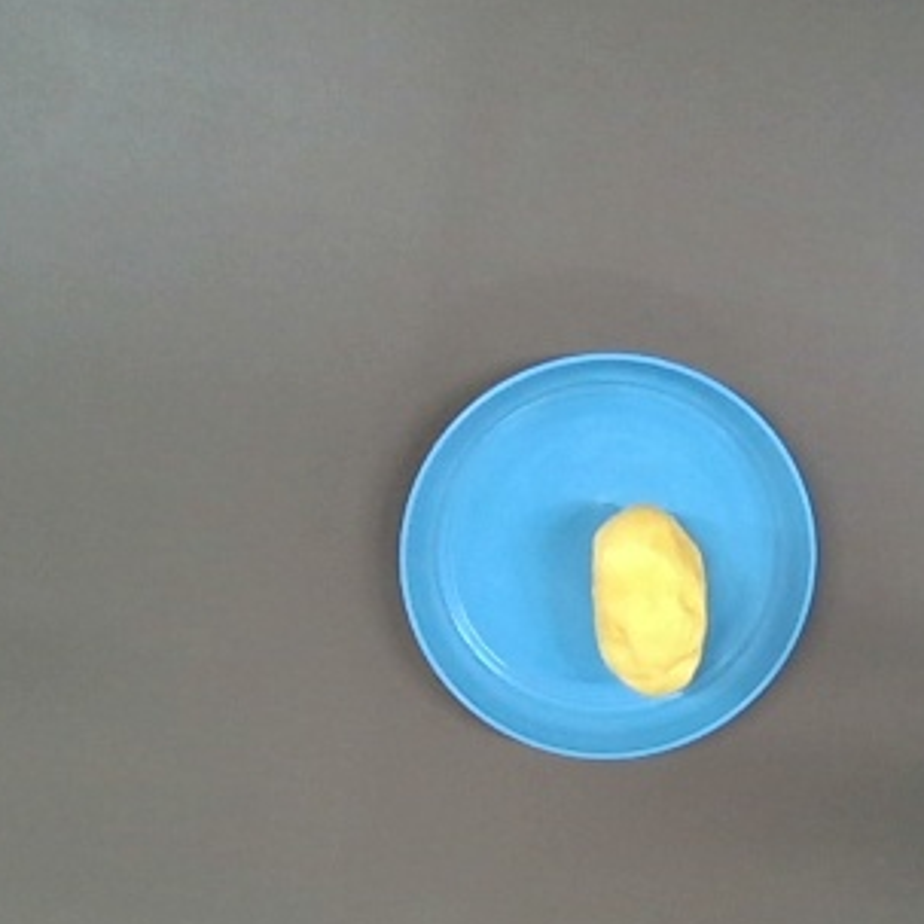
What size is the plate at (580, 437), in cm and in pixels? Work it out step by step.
Actual size ≈ 19.7 cm
Opposite edges: (401, 556), (815, 556)
Size in pixels = 815 − 401 = 414 px
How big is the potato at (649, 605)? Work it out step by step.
Actual size ≈ 8.6 cm
Opposite edges: (649, 507), (649, 693)
Size in pixels = 693 − 507 = 186 px
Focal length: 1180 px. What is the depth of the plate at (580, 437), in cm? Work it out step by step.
Depth = focal length × actual size ÷ size in pixels = 1180 × 19.7 ÷ 414 = 56.1 cm
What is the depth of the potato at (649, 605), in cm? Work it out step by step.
Depth = focal length × actual size ÷ size in pixels = 1180 × 8.6 ÷ 186 = 54.6 cm
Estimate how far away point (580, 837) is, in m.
0.613
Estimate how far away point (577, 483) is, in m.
0.568
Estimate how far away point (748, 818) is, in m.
0.612
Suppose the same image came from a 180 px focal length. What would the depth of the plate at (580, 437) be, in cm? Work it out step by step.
Depth = focal length × actual size ÷ size in pixels = 180 × 19.7 ÷ 414 = 8.6 cm
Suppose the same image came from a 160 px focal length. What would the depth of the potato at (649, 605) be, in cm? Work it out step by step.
Depth = focal length × actual size ÷ size in pixels = 160 × 8.6 ÷ 186 = 7.4 cm
